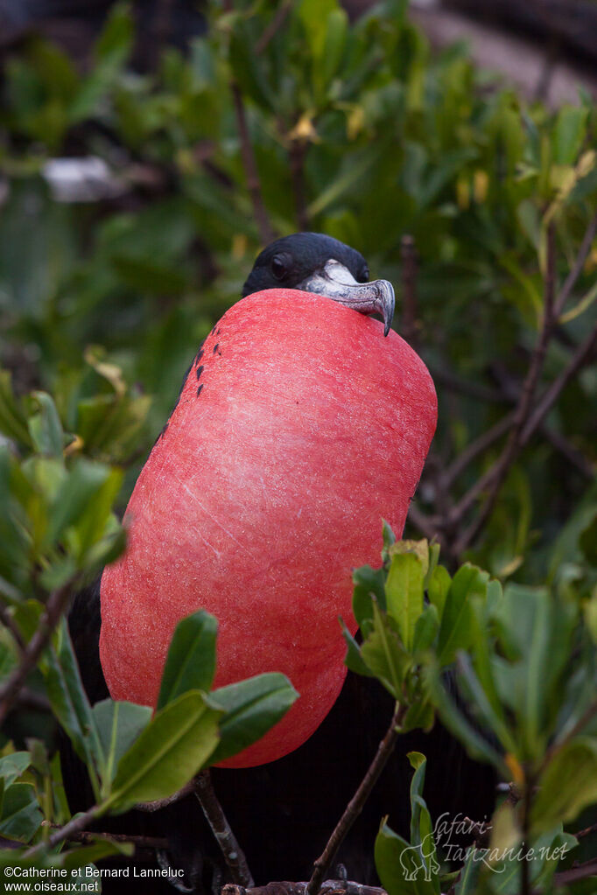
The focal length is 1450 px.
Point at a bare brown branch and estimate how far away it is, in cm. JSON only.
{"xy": [222, 830], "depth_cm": 76.0}
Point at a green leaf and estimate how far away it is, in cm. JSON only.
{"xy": [71, 697], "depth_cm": 66.5}
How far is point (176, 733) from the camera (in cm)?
64.5
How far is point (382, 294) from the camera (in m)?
0.81
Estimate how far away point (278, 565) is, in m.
0.72
